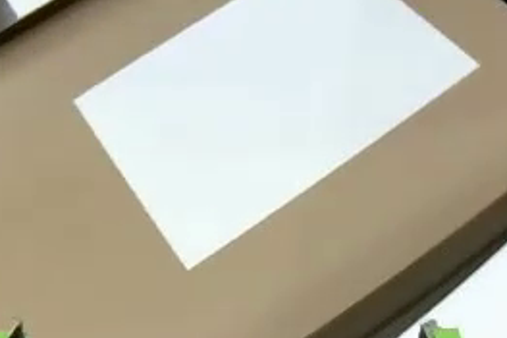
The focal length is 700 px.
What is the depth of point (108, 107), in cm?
61.7
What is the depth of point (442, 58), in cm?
57.1
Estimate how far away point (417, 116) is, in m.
0.546
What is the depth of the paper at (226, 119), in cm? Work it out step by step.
Real size ~ 29.2 cm
Opposite edges: (131, 185), (401, 2)
Size in pixels = sqrt((401 - 131)**2 + (185 - 2)**2) = 326 px
Distance from the camera = focal length * real size / size in pixels = 700 * 29.2 / 326 = 62.7 cm
